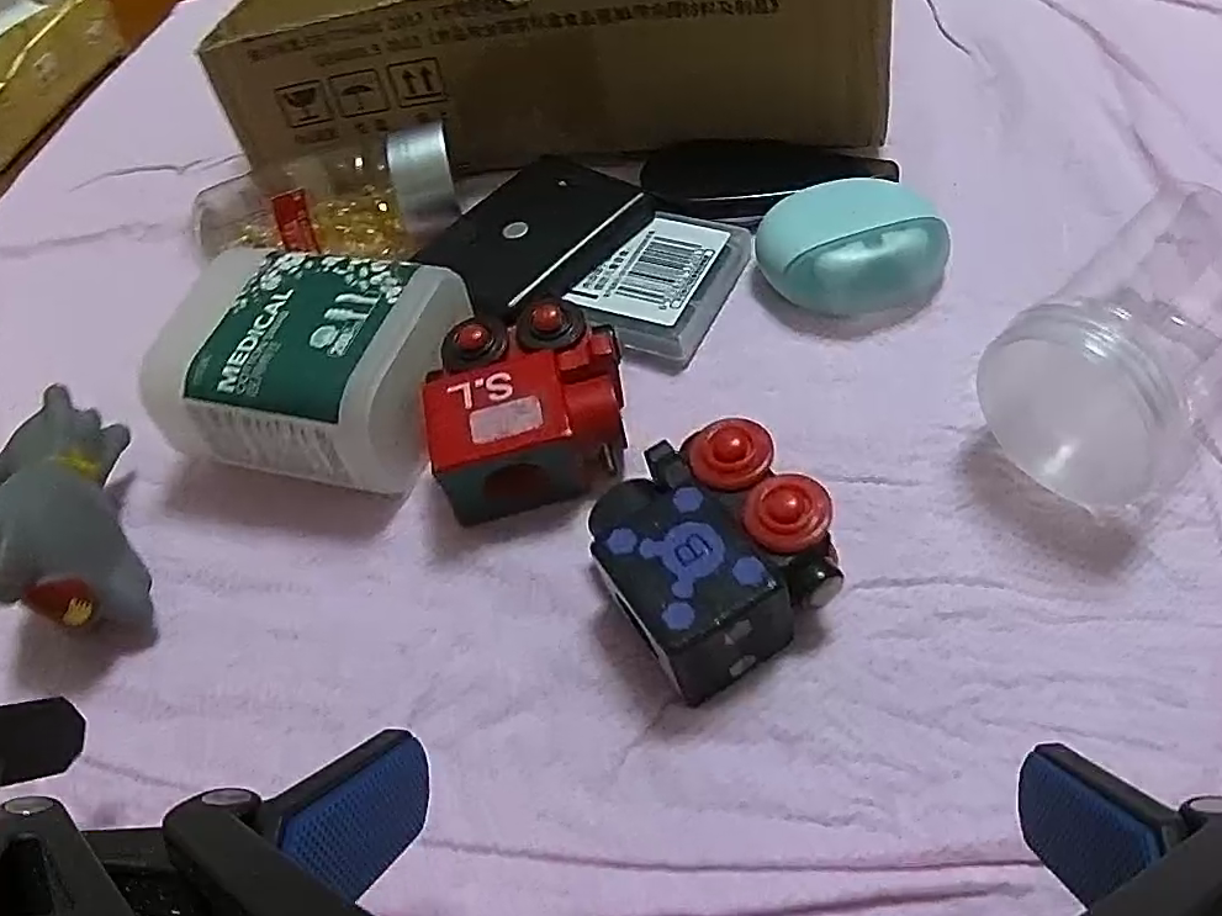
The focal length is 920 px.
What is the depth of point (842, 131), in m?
0.29
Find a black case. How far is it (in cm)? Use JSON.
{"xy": [549, 231], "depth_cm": 26.3}
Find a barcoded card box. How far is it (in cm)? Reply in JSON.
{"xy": [666, 286], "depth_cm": 25.9}
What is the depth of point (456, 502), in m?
0.22
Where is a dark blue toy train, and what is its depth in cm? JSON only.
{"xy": [715, 557], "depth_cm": 19.0}
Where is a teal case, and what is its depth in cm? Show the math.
Pixel: (857, 249)
Edges: (756, 249), (951, 249)
Apparent size = 951 - 756 = 195 px
Real size ~ 5.8 cm
Depth = focal length * real size / apparent size = 920 * 5.8 / 195 = 27.4 cm
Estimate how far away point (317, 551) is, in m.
0.23
